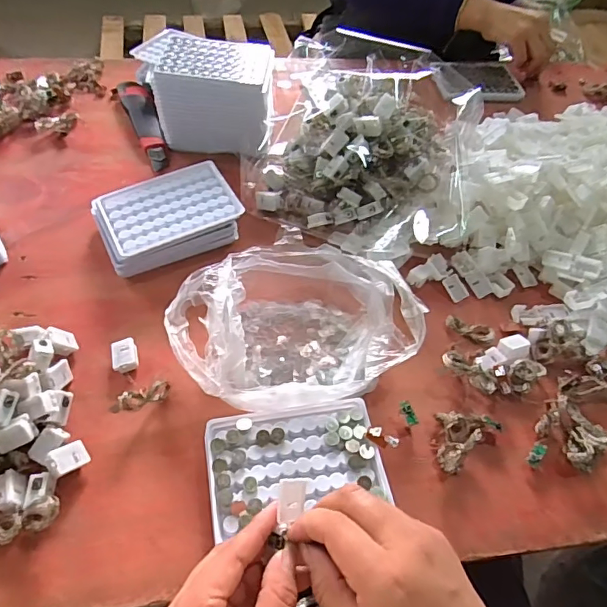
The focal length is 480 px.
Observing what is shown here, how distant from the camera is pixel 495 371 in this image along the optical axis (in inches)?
16.87

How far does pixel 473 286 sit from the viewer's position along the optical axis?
513mm

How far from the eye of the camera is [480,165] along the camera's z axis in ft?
1.81

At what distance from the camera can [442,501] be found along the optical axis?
381 millimetres

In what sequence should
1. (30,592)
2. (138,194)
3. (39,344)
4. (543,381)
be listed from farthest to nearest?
(138,194)
(543,381)
(39,344)
(30,592)

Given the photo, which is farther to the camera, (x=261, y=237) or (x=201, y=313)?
(x=261, y=237)

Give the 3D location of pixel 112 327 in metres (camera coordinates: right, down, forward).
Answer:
(-0.182, 0.023, 0.459)

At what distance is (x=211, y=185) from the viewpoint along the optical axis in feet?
1.71

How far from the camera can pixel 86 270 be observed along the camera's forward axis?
0.50m

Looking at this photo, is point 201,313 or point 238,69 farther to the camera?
point 238,69

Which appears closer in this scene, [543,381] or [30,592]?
[30,592]

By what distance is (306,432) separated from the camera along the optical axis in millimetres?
387

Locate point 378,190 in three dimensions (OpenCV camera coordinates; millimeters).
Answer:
(83, -126, 540)

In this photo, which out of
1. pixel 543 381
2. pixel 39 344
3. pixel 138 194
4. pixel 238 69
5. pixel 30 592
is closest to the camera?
pixel 30 592

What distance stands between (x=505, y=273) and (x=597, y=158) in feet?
0.56

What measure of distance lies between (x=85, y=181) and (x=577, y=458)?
581 mm

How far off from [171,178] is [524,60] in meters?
0.58

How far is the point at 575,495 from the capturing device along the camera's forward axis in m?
0.39

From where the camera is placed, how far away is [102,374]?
430mm

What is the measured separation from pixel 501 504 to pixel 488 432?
60mm

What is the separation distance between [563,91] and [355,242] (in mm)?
511

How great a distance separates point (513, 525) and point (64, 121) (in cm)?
66.2

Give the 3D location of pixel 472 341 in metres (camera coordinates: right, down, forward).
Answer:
(0.166, 0.037, 0.476)
